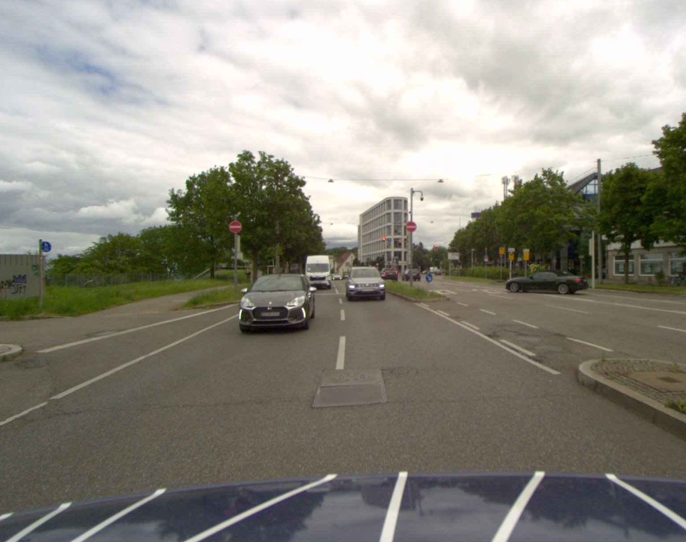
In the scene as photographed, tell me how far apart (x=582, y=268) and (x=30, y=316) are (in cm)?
5577

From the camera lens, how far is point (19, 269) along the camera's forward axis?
23043 millimetres

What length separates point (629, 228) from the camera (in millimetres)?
30973

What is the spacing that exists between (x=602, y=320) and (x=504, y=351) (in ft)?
22.1

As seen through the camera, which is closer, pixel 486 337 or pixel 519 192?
pixel 486 337

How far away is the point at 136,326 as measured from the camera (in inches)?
535

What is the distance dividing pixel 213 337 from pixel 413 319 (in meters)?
6.28

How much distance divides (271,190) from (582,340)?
2224 cm

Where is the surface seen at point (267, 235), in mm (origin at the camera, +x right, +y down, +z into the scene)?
(-4221, -2137, 25281)

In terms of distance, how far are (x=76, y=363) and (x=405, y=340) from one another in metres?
6.44

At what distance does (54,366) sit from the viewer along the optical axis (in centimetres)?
832

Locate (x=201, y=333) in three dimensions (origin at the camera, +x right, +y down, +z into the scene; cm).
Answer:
(-364, 168, 1158)

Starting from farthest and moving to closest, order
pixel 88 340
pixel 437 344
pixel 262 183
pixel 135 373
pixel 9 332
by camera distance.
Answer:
pixel 262 183, pixel 9 332, pixel 88 340, pixel 437 344, pixel 135 373

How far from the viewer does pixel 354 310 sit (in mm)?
16080

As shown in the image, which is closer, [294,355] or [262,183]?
[294,355]

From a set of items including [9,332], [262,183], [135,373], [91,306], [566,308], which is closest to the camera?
[135,373]

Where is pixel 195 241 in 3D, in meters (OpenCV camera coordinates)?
(-15.09, -3.21, 46.12)

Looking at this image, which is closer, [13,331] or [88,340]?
[88,340]

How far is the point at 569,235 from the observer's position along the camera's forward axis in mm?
41500

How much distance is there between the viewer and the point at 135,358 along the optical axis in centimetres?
875

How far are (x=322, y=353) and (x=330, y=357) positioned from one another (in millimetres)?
445

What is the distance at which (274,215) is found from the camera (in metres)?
25.5

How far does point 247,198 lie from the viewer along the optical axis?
25295mm
